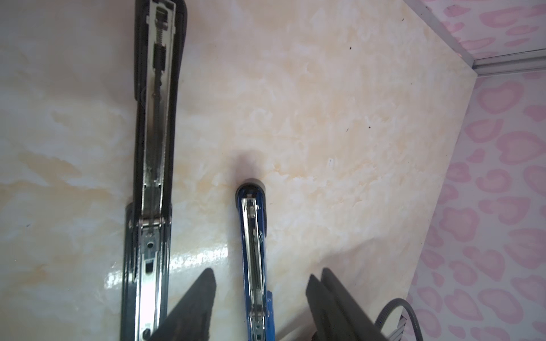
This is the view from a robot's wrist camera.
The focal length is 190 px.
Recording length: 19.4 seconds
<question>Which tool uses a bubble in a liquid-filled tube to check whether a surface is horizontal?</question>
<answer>A spirit level</answer>
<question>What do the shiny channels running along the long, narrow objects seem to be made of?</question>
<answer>They seem to be made of metal.</answer>
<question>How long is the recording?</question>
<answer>19.4 seconds</answer>
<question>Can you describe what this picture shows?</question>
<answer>Two opened staplers lie on a cream marbled surface beside an area with a pink heart pattern, with dark gripper fingers at the bottom edge.</answer>
<question>How far into the scene is the black stapler at 153,132, counting from the camera?</question>
<answer>about 12.4 cm</answer>
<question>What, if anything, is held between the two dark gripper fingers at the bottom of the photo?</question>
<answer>Nothing</answer>
